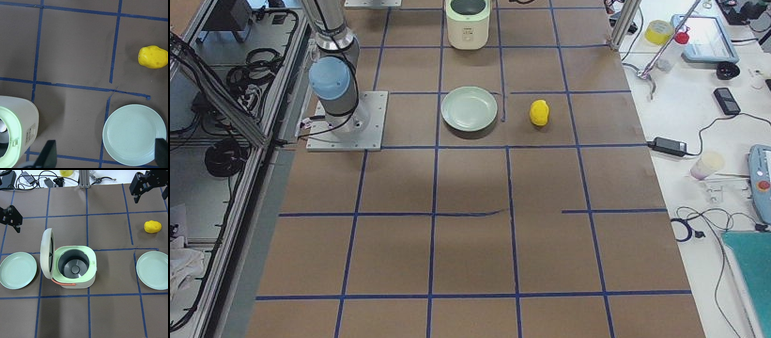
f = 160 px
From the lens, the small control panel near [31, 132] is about 18.1 inches away.
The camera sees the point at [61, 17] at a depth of 20.1 inches.
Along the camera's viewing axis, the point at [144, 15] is 19.3 inches out.
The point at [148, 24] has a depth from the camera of 19.3 inches.
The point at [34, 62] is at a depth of 20.9 inches.
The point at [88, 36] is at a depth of 20.1 inches.
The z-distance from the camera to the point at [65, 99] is 21.0 inches.
